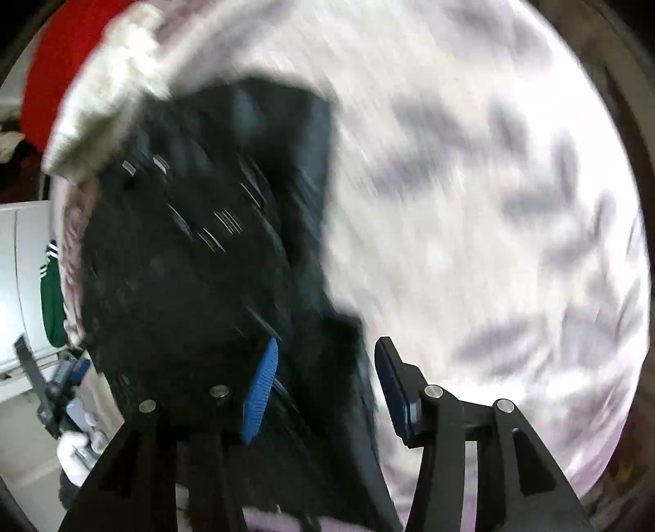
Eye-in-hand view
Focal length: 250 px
Along the viewing direction, how far away is the surface at (422,360)? (in cm)

28.0 centimetres

